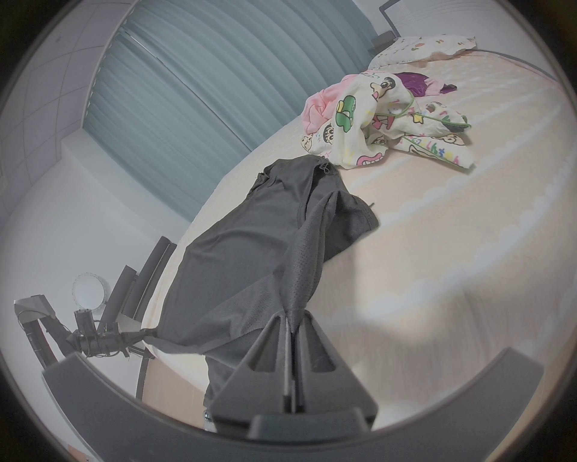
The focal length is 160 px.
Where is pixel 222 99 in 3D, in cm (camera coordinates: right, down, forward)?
(-63.9, -126.9, 115.3)

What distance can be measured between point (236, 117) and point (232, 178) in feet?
2.90

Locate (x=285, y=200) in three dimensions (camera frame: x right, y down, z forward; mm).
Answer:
(-6, -52, 261)

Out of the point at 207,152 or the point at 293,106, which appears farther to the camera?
the point at 207,152

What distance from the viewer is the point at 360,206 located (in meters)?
0.14

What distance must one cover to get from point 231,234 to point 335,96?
12.91 inches

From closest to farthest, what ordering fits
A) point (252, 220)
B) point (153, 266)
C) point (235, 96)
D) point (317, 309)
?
point (317, 309) → point (252, 220) → point (235, 96) → point (153, 266)

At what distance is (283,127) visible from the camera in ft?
3.36

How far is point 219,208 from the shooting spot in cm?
63.1

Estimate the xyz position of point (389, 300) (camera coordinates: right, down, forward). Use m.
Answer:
(0.074, 0.050, 0.096)

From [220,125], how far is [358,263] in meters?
1.82

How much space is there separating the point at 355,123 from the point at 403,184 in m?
0.09

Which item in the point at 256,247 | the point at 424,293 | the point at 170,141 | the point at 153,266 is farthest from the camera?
the point at 153,266

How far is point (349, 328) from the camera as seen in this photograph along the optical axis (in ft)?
0.33

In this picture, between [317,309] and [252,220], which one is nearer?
[317,309]

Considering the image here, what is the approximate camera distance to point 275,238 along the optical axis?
212 millimetres

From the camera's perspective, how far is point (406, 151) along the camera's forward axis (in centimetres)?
15.9

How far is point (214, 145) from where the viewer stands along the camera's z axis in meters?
1.50

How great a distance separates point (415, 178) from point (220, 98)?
69.72 inches

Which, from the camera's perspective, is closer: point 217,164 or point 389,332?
point 389,332

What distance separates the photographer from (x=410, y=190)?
135mm

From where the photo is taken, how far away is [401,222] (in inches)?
4.91

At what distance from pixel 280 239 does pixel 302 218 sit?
0.04 m
